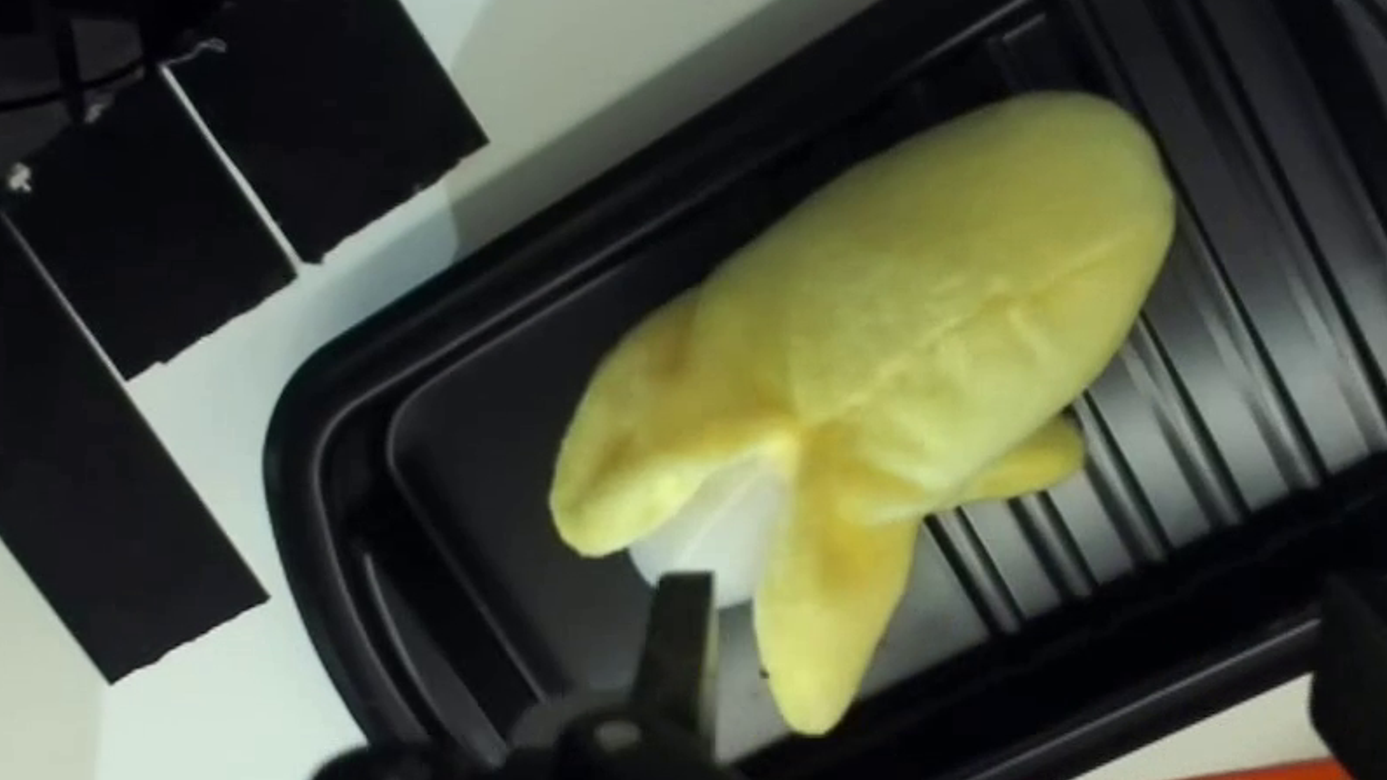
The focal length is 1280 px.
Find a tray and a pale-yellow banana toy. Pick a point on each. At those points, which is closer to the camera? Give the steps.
Tray: at (1342, 405), depth ≈ 25.9 cm
Pale-yellow banana toy: at (869, 362), depth ≈ 22.7 cm
Compare the depths: 22.7 < 25.9
Closer: pale-yellow banana toy
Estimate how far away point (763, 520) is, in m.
0.242
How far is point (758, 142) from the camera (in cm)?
24.3
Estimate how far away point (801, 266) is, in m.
0.232
